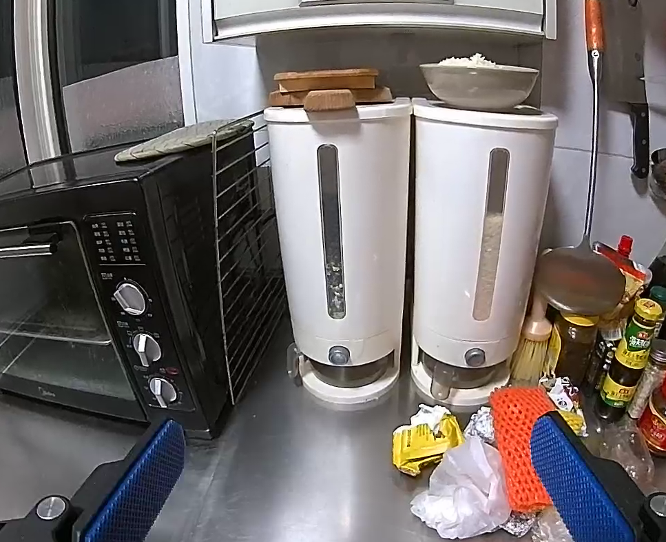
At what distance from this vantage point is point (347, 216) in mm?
444

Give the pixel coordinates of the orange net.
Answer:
(520, 447)

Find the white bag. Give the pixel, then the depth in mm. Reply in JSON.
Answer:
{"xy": [462, 492], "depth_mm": 355}

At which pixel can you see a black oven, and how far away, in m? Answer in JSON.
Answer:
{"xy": [83, 296], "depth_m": 0.441}

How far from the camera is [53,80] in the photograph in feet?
2.43

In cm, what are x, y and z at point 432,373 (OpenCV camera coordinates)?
(14.2, 14.5, 58.1)

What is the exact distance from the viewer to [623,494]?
6.5 centimetres

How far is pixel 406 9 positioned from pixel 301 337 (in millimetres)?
435

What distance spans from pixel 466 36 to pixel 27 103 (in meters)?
0.88

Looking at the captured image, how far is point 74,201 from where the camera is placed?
14.81 inches

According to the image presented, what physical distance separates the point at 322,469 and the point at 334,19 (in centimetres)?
54.2

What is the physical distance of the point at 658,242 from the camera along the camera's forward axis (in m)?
0.57

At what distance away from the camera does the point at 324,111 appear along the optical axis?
39.2 cm

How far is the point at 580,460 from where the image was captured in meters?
0.08

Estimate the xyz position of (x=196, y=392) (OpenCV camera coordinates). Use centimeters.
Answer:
(-16.4, 14.2, 47.5)

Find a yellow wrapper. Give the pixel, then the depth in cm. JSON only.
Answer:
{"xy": [421, 444], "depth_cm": 45.3}

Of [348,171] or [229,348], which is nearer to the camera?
[348,171]

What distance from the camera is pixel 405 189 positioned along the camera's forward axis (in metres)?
0.48

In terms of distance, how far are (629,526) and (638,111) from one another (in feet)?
2.08

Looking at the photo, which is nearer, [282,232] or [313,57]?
[282,232]

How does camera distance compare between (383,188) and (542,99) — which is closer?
(383,188)
